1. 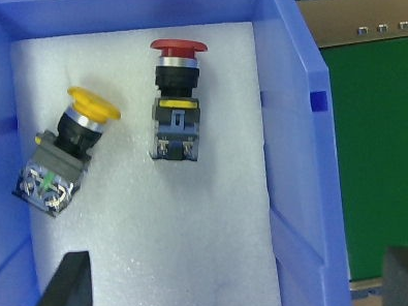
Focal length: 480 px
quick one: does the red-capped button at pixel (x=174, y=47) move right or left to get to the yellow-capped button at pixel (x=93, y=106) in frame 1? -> Left.
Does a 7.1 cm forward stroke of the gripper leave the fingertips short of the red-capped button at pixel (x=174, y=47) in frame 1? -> Yes.
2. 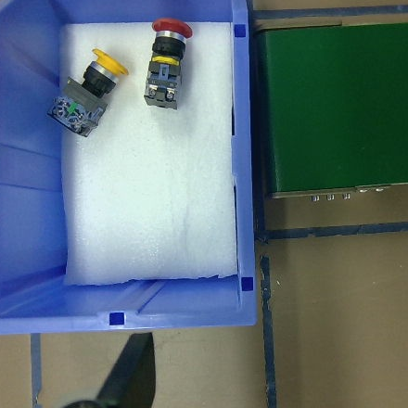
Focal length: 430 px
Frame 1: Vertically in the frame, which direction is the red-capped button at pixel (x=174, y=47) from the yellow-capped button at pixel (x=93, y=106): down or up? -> Up.
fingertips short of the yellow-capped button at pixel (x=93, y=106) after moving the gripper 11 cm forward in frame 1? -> Yes.
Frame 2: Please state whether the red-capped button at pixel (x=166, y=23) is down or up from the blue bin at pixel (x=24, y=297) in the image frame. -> Up.
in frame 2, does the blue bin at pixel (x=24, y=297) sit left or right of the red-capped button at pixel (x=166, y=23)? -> Left.
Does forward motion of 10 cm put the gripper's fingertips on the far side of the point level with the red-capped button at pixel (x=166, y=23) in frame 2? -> No.
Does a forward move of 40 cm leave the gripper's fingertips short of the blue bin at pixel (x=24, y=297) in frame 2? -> No.
